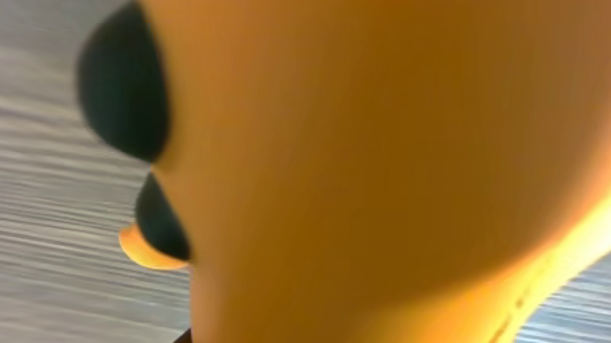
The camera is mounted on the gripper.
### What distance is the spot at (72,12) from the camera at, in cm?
Around 14.2cm

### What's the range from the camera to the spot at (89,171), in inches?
Around 6.6in

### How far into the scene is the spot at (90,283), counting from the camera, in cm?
Around 19.2cm

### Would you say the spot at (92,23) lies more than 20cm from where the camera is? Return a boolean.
False

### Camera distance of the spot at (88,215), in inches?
Around 6.9in

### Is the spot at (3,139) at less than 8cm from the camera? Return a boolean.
False

